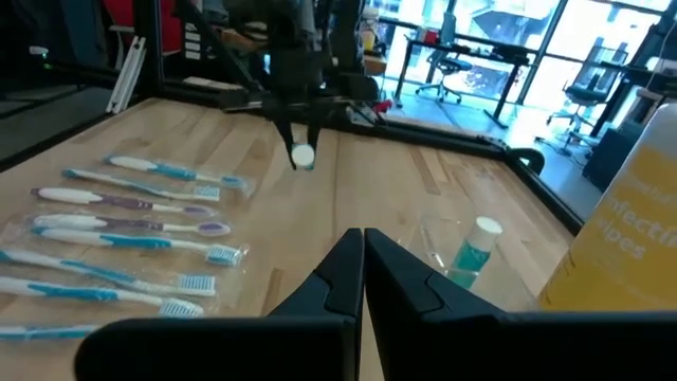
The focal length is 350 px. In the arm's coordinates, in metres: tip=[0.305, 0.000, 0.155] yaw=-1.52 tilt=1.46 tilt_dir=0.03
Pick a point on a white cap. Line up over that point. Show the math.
White cap: pixel (488, 229)
Where the gripper would land: below the picture
Offset right in the picture ≈ 0.122 m
Offset up in the picture ≈ 0.140 m
Picture right, in the arm's axes = (cos(yaw), sin(yaw)) = (cos(-1.52), sin(-1.52)) = (0.051, -0.999)
Picture up, in the arm's axes = (-sin(yaw), cos(yaw)) = (0.999, 0.051)
Move = offset right × picture right + offset up × picture up = 0.122 × (0.051, -0.999) + 0.140 × (0.999, 0.051) = (0.146, -0.115) m
Target = tip + move = (0.305, 0.000) + (0.146, -0.115) = (0.451, -0.115) m
Distance to move = √(0.146² + (-0.115)²) = 0.186 m
Lined up already (within 0.02 m)? 0.186 ≥ 0.02, so no
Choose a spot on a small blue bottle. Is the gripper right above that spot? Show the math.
Small blue bottle: pixel (476, 249)
Where the gripper would land: below the picture
Offset right in the picture ≈ 0.118 m
Offset up in the picture ≈ 0.138 m
Picture right, in the arm's axes = (cos(yaw), sin(yaw)) = (cos(-1.52), sin(-1.52)) = (0.051, -0.999)
Picture up, in the arm's axes = (-sin(yaw), cos(yaw)) = (0.999, 0.051)
Move = offset right × picture right + offset up × picture up = 0.118 × (0.051, -0.999) + 0.138 × (0.999, 0.051) = (0.144, -0.111) m
Target = tip + move = (0.305, 0.000) + (0.144, -0.111) = (0.449, -0.111) m
Distance to move = √(0.144² + (-0.111)²) = 0.182 m
Lined up (within 0.02 m)? 0.182 ≥ 0.02, so no
